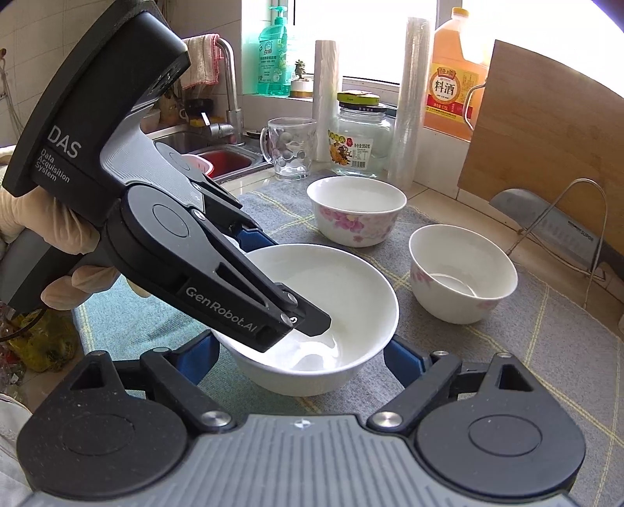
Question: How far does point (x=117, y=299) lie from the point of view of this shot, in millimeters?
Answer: 251 millimeters, roughly.

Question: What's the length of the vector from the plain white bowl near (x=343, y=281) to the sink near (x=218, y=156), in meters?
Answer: ~0.562 meters

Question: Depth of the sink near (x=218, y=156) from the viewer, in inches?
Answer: Maybe 24.8 inches.

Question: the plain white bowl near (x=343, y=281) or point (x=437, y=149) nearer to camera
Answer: Looks like the plain white bowl near (x=343, y=281).

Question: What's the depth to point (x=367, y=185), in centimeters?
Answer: I'd say 35.5 centimeters.

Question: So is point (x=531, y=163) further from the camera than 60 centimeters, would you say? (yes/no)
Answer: No

